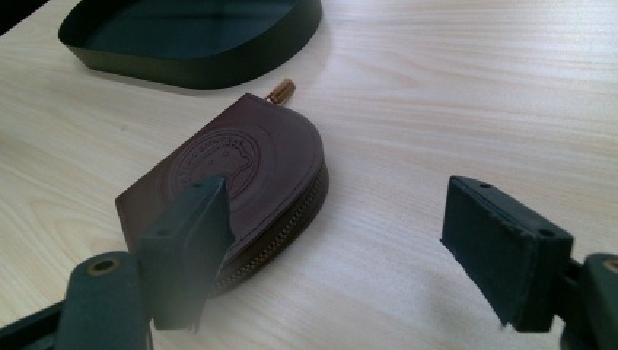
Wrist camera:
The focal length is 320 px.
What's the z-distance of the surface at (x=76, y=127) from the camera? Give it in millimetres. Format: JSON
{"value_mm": 270}
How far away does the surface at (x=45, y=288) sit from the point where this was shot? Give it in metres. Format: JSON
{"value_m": 0.18}
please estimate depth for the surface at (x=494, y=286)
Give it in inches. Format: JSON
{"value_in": 3}
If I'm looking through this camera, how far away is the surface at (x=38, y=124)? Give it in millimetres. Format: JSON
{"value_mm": 291}
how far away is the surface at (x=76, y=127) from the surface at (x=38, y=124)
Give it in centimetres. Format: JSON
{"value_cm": 6}
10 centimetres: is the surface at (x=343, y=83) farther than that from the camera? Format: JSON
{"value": true}
